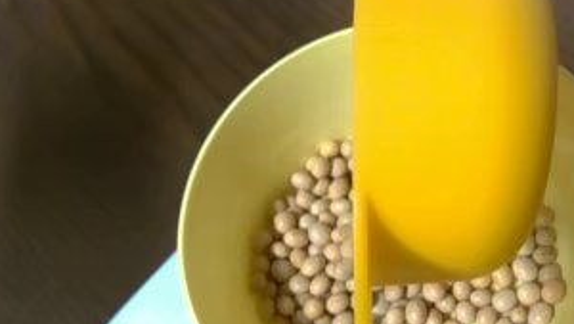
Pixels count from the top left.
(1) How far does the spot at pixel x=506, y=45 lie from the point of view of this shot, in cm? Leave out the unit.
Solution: 9.3
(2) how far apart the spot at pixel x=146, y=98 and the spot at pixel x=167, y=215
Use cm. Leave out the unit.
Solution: 6.4
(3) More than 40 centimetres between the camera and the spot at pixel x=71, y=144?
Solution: no
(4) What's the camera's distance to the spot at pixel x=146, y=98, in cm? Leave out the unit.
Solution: 30.9
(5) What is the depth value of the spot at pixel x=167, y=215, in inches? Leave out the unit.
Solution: 10.9
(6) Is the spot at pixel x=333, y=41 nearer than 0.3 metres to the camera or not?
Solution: yes
